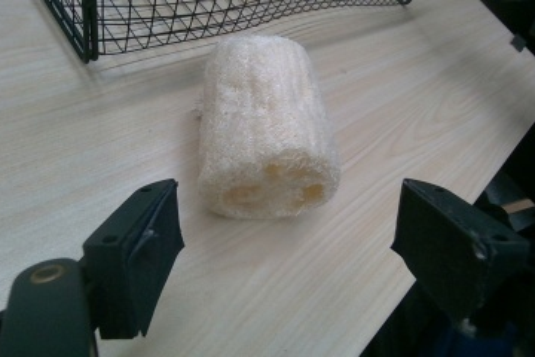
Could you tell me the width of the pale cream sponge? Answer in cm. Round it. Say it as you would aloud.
Six centimetres
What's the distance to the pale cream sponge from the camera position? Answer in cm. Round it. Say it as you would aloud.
Thirteen centimetres
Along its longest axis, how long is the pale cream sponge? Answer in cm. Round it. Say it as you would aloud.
Nine centimetres
